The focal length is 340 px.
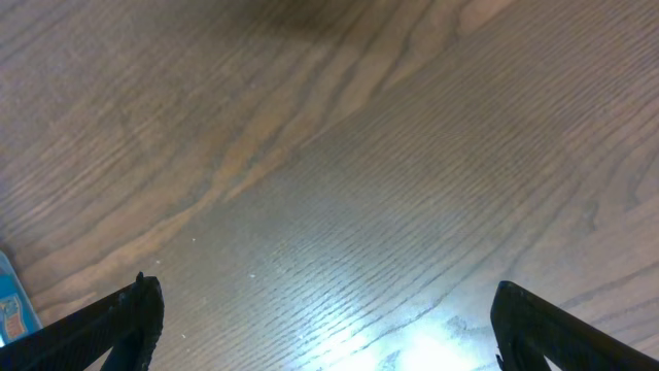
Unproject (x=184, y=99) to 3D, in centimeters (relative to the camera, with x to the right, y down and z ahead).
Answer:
(-11.2, -6.6, 26.2)

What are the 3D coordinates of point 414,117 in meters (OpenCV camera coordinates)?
(0.067, -0.050, 0.255)

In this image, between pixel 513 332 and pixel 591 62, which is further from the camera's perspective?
pixel 591 62

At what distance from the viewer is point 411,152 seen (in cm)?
25.8

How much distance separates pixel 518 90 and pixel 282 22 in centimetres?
18.5

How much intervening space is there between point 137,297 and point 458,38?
0.848 ft

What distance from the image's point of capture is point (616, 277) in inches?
10.25

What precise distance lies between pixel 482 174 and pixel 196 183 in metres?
0.226

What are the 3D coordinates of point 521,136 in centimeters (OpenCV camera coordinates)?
(14.8, -3.6, 25.3)

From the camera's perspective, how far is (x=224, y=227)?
0.272m

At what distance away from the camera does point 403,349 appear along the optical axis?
276 millimetres

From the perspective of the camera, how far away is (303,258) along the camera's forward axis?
0.890 feet

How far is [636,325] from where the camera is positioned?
0.264 metres

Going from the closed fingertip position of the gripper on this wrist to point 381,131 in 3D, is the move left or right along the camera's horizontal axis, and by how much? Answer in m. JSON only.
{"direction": "right", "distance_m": 0.043}

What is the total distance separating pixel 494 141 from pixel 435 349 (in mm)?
175

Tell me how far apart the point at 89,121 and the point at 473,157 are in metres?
0.307

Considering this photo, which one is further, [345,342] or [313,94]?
[345,342]

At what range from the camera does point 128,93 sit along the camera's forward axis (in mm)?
264

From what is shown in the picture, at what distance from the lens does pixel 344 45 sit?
0.252 m

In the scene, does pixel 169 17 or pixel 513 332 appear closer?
pixel 513 332

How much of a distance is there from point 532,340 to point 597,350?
19 millimetres

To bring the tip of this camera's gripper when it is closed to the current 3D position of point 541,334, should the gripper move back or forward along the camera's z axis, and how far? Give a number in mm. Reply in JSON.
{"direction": "back", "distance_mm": 20}

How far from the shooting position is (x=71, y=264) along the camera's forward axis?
28.2 cm

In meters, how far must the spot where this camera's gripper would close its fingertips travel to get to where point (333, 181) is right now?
0.173

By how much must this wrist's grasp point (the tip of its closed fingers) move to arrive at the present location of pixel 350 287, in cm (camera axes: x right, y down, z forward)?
(2.0, 4.9, 17.7)
